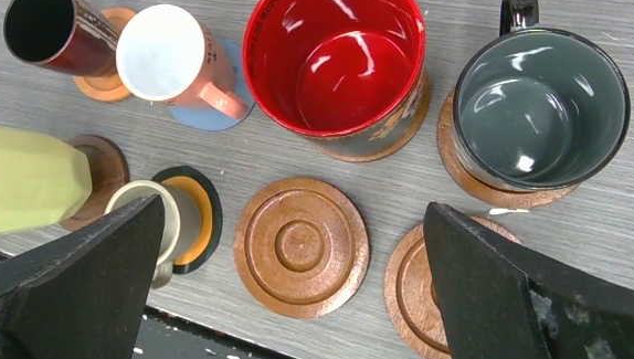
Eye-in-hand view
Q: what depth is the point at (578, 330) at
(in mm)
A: 71
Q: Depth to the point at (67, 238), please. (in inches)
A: 4.2
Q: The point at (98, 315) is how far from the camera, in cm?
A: 10.5
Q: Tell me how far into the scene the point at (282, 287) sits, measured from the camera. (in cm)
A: 37.9
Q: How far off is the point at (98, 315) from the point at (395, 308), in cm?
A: 28.3
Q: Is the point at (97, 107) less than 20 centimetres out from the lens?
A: No.
